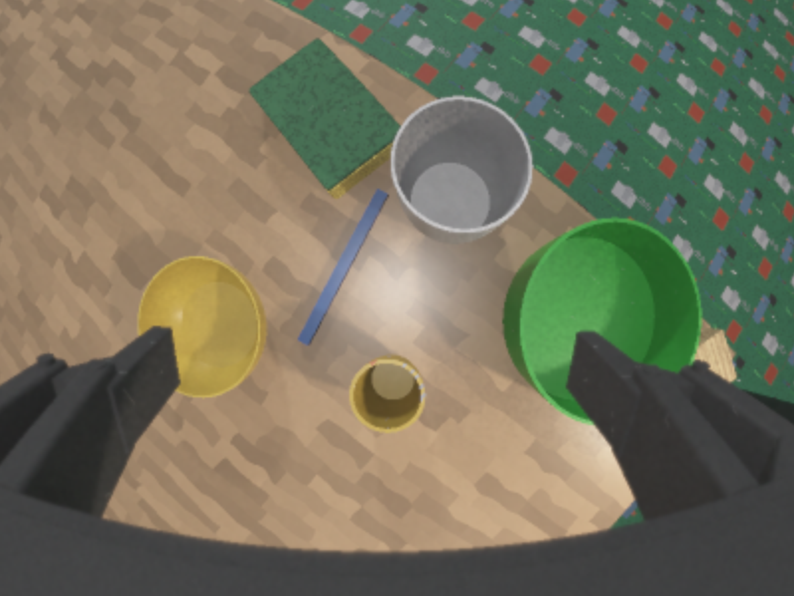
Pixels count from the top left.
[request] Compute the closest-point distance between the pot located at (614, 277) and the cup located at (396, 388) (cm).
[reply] 6.2 cm.
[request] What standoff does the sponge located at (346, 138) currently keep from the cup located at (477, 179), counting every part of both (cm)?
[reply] 1.8 cm.
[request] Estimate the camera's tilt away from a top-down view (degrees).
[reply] 3 degrees.
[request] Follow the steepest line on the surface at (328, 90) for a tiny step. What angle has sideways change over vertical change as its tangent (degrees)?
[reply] 90 degrees.
